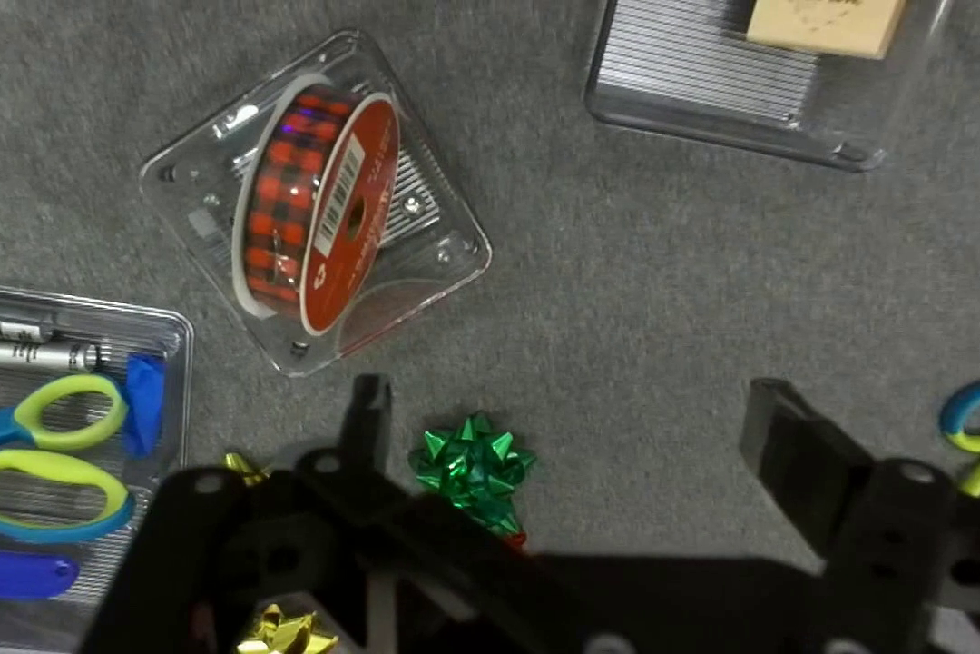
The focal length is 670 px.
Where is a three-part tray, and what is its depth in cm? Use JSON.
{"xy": [689, 68], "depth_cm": 30.5}
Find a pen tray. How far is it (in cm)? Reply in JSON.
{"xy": [179, 390], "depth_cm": 34.8}
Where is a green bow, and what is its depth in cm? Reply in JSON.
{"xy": [473, 459], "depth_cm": 35.1}
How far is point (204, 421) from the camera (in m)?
0.360
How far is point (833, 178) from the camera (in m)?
0.330
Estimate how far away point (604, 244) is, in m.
0.336
